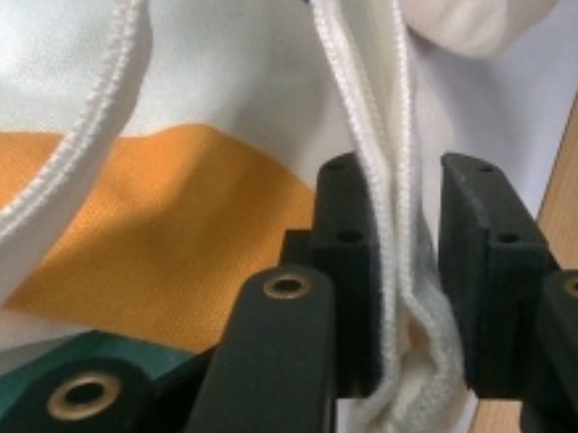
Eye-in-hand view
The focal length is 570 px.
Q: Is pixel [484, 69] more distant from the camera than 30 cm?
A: no
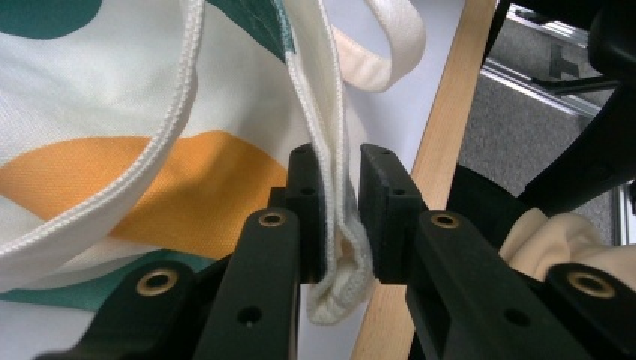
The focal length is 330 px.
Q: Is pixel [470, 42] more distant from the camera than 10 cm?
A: yes
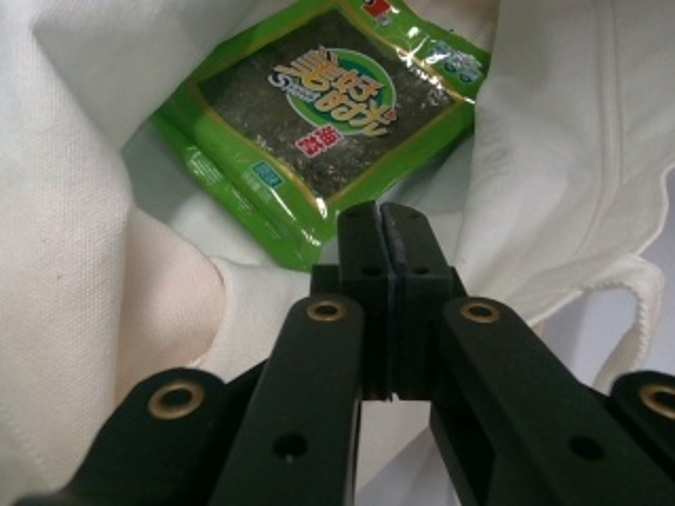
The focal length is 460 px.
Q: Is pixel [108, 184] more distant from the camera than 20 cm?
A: no
